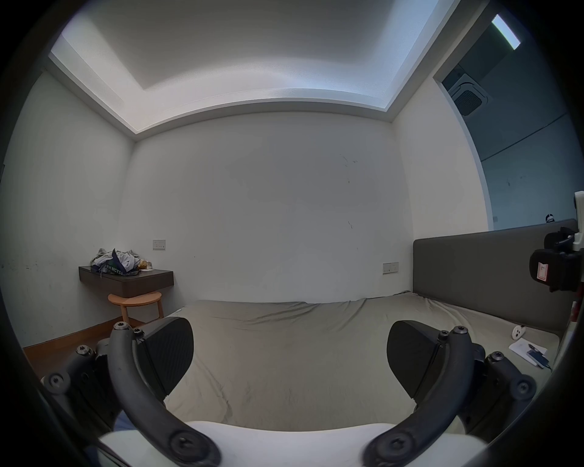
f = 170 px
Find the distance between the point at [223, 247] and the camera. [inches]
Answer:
It's roughly 54.8 in from the lens.
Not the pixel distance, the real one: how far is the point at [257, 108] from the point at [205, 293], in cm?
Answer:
About 185.9 cm apart.
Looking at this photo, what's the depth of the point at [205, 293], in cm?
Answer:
I'd estimate 135.6 cm.
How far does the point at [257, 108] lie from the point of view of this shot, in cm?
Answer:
Around 145.2 cm.
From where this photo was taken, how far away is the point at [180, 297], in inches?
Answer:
I'd say 53.0 in.
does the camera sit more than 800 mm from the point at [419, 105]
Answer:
yes
